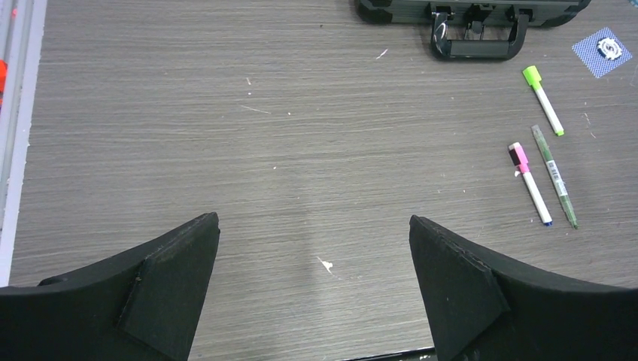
**By how much, and which way, is the white barcode label off to the side of the gripper? [millimetres]**
For the white barcode label: 315 millimetres right.

**Suppose you drive the end effector forward by 100 millimetres. Would you still come up short of the white barcode label? Answer yes or no.**
Yes.

